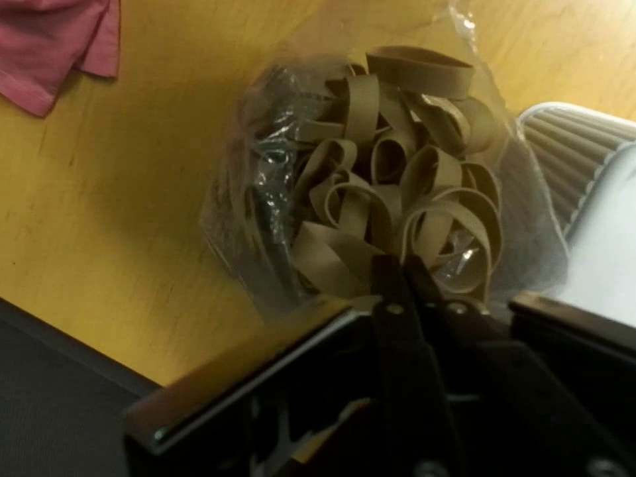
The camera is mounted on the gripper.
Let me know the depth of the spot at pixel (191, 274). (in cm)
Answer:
42.1cm
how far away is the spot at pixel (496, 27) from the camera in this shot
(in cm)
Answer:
31.8cm
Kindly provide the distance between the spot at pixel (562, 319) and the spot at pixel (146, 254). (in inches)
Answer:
14.7in
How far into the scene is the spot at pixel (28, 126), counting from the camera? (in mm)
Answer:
419mm
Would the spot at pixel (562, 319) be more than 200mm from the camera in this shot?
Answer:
no
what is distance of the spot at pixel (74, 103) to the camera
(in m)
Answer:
0.403m
